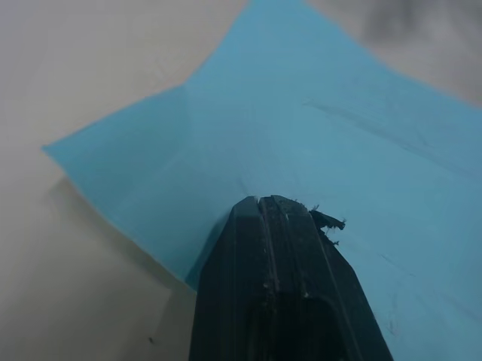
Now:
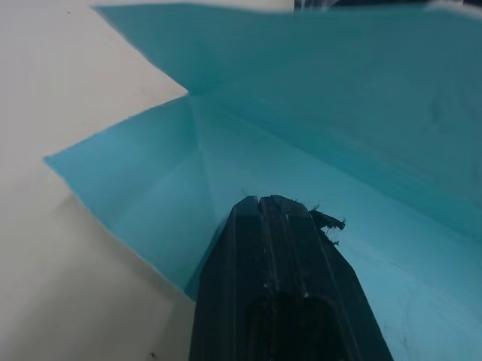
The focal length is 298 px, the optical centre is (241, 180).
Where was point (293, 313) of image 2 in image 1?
on the gripper
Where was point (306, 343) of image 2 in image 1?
on the gripper
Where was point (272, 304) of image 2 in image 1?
on the gripper
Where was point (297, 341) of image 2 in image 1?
on the gripper
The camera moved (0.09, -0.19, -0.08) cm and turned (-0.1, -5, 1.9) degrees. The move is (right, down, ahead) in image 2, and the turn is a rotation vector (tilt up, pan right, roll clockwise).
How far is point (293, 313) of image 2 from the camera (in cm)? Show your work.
Match in image 1: it moves with the camera, so can't triangulate
Estimated depth ≈ 5.5 cm
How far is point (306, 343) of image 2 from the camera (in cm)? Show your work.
Match in image 1: it moves with the camera, so can't triangulate
Estimated depth ≈ 5.5 cm
